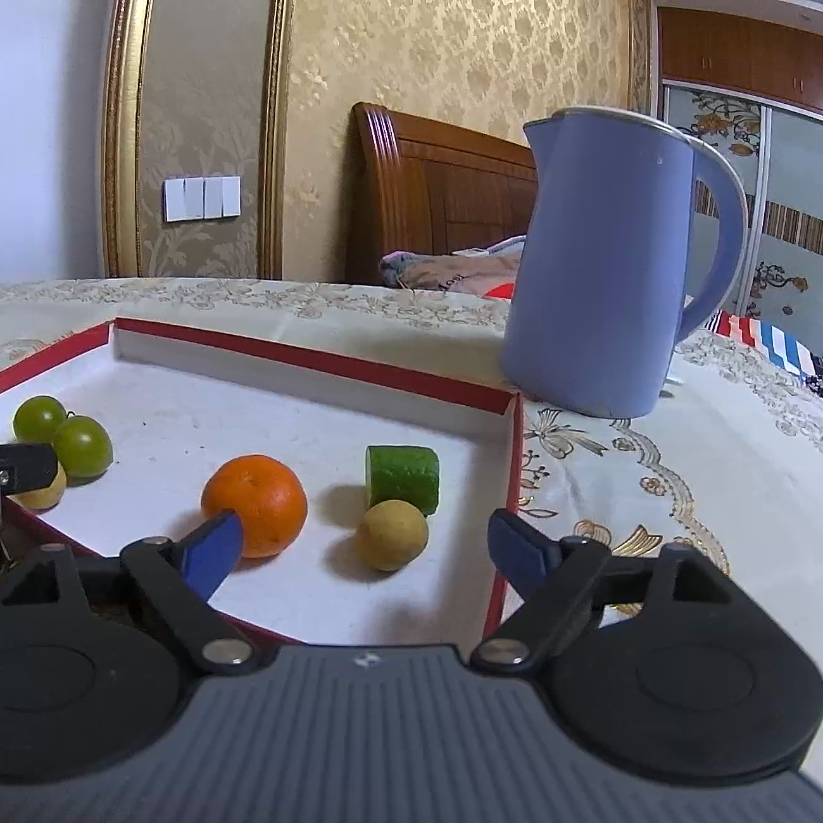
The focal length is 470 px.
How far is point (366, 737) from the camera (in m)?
0.042
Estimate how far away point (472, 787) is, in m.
0.034
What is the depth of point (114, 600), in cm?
8.0
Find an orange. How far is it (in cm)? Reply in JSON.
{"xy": [264, 492], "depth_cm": 17.7}
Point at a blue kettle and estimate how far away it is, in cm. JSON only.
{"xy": [598, 315], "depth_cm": 31.0}
